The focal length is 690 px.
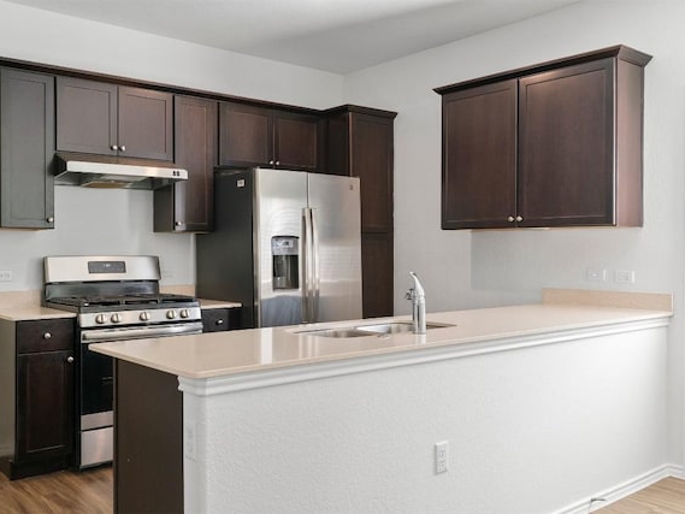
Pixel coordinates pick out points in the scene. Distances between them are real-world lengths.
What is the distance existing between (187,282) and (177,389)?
285 cm

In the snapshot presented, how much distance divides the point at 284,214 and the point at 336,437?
2.46m

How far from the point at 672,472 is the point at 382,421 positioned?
2215mm

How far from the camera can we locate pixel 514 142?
13.3 ft

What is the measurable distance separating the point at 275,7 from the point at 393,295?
2.38m

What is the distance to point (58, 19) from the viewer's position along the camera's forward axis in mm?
4334

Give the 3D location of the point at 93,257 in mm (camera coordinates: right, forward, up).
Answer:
(-1627, 4447, 0)

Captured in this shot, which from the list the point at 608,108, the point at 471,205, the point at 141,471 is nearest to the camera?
the point at 141,471

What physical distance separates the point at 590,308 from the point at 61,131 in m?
3.26

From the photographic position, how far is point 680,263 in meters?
3.75

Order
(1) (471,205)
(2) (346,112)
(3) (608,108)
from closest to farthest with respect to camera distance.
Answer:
(3) (608,108) < (1) (471,205) < (2) (346,112)

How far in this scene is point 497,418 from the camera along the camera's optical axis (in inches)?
113

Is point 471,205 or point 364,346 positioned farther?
point 471,205

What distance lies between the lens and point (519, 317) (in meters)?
3.46

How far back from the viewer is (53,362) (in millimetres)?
3737

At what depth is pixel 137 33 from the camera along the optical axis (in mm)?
4705

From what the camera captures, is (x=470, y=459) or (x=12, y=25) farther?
(x=12, y=25)

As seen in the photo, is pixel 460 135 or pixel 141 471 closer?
pixel 141 471

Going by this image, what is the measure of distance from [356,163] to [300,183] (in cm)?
71

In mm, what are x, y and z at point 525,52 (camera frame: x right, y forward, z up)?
(1208, 4551, 1351)

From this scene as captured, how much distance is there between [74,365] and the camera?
12.5ft

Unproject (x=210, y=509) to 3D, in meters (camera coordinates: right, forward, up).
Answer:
(-0.39, 1.99, -0.74)

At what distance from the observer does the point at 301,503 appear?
2215 millimetres
